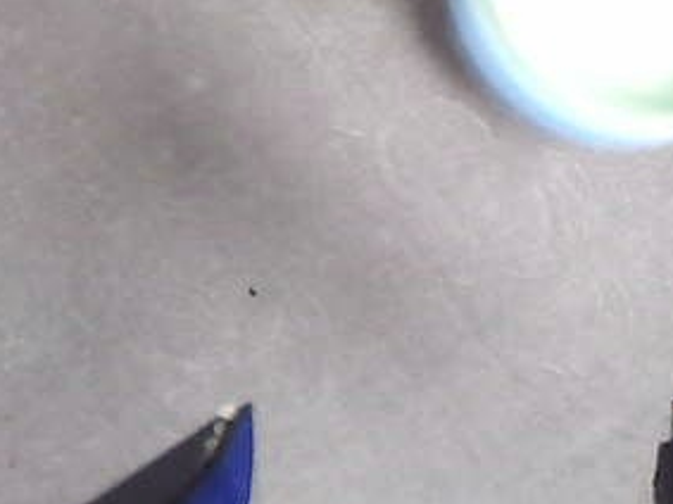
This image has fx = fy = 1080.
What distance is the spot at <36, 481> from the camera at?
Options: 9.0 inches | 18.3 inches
18.3 inches

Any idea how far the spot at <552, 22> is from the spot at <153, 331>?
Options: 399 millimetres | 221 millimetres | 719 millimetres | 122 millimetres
221 millimetres

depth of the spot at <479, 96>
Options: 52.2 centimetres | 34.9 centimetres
52.2 centimetres

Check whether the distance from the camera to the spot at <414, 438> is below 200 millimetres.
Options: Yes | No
No

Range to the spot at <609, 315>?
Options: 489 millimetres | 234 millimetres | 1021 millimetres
489 millimetres

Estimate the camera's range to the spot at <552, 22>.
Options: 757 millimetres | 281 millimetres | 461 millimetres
461 millimetres

